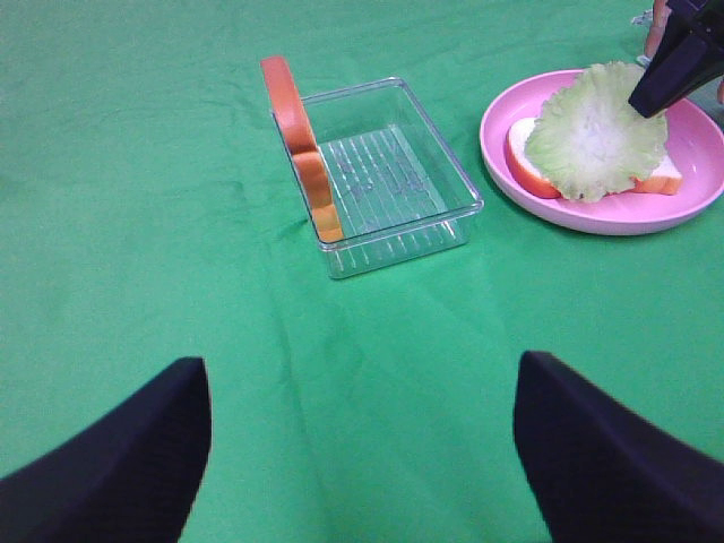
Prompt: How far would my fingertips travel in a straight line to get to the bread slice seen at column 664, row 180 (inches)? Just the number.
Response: 17.7

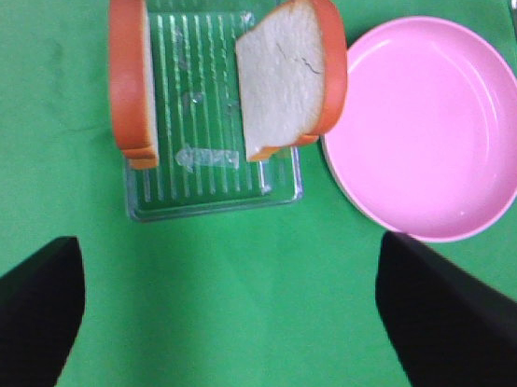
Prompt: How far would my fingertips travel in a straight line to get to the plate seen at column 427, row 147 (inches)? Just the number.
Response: 14.7

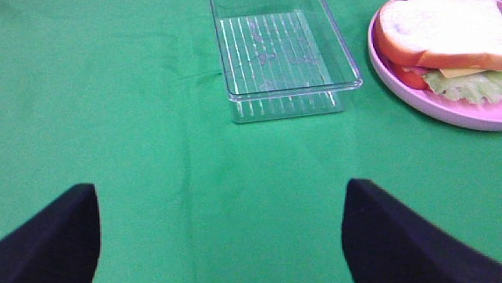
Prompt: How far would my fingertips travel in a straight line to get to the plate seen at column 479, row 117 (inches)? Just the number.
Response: 15.2

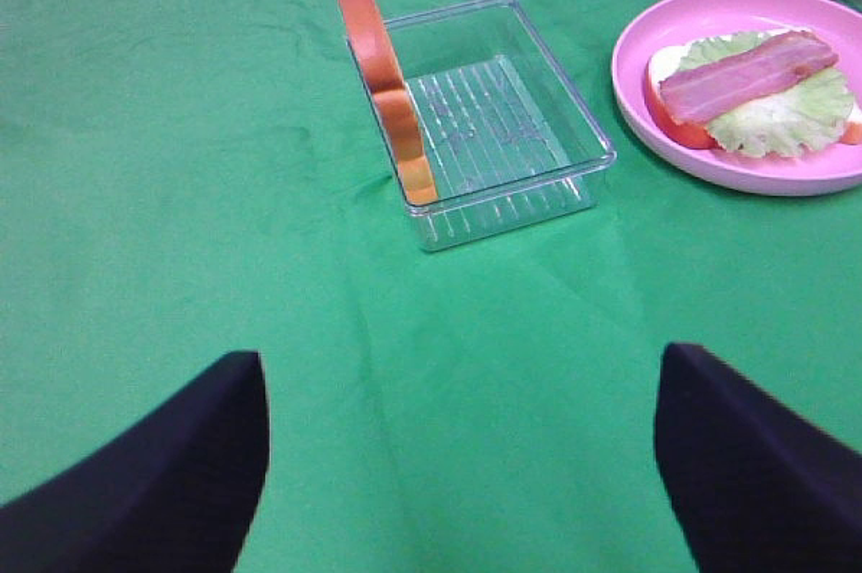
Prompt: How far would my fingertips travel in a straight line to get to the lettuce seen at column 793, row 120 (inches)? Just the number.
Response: 16.8

